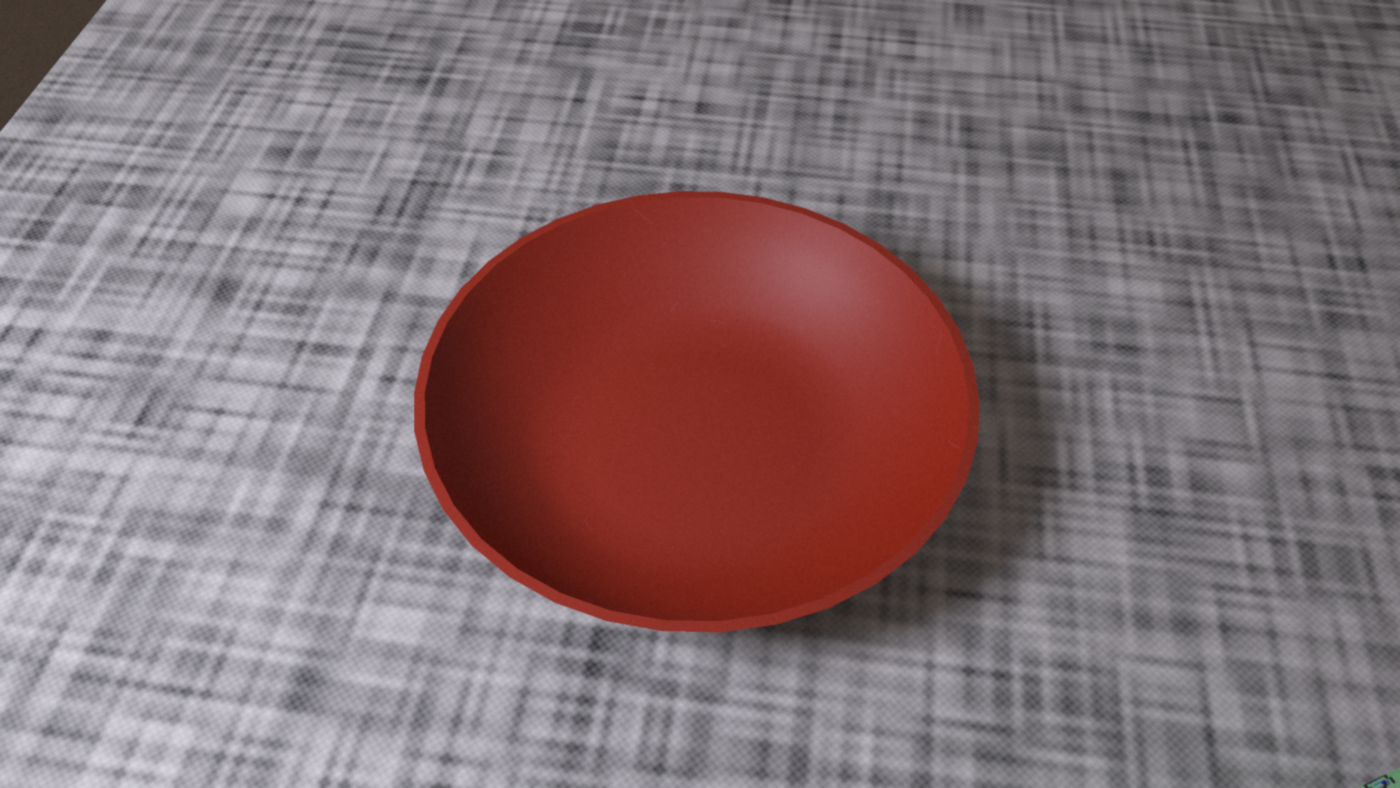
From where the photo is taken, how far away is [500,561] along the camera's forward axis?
297 millimetres

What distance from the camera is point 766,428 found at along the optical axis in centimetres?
35.9

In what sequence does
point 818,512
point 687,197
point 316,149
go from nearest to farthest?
point 818,512 < point 687,197 < point 316,149

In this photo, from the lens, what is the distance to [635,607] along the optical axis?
300 mm

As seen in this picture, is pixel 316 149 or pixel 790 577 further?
pixel 316 149

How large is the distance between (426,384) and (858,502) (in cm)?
12.7

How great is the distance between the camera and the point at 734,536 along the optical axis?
1.098 ft

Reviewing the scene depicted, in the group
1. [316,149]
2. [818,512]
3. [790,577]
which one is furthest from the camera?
[316,149]

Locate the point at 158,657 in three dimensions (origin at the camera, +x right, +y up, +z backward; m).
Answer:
(-0.144, -0.070, -0.314)

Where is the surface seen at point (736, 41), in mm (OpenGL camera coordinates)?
(15, 146, -490)

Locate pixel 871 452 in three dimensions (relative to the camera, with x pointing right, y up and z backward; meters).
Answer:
(0.051, -0.017, -0.348)

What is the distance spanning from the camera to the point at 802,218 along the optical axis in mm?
378

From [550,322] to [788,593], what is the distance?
122 millimetres

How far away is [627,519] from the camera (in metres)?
0.338

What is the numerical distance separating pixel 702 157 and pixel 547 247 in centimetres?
9.6

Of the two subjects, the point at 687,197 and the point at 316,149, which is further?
the point at 316,149

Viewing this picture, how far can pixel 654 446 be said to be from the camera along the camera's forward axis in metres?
0.354

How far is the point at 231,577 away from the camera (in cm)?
33.0

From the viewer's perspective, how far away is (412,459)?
35.6 cm

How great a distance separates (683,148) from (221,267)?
171 mm

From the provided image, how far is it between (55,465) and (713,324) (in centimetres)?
20.4

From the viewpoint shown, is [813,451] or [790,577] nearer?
[790,577]

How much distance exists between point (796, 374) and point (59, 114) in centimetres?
30.8
